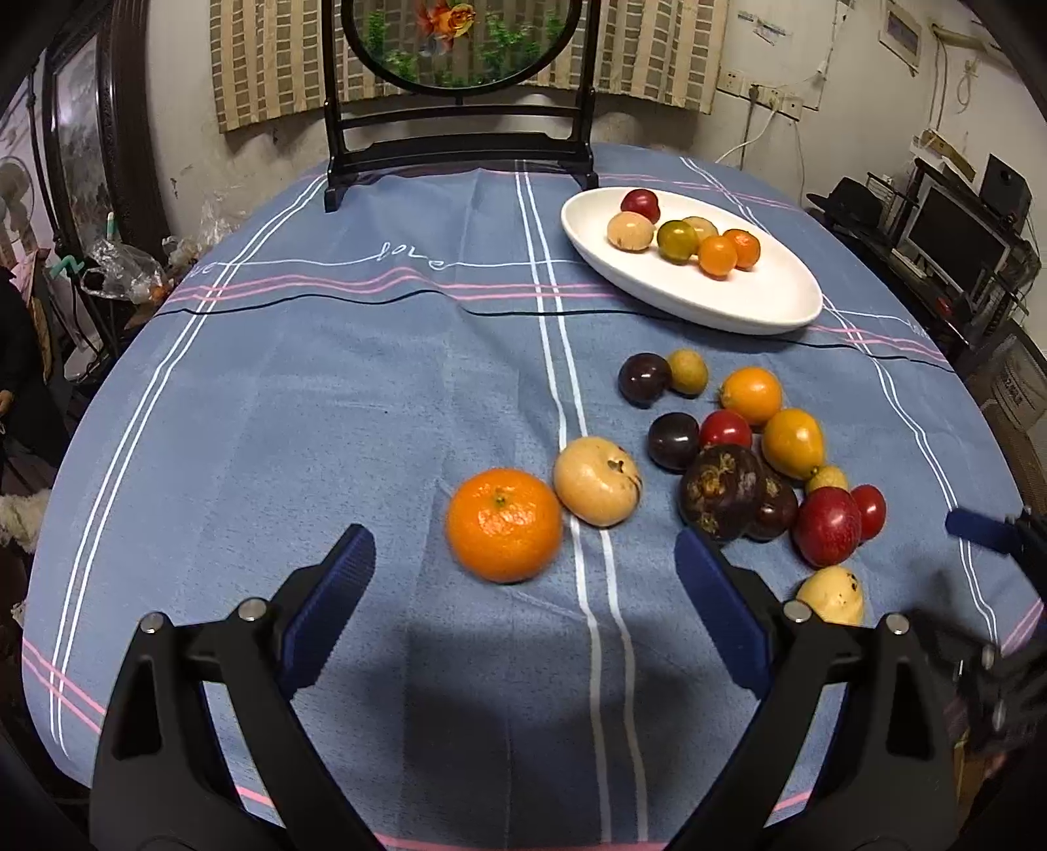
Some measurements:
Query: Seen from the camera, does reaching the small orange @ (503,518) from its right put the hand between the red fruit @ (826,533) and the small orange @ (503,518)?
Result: yes
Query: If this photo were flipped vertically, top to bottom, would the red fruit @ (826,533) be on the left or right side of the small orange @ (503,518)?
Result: right
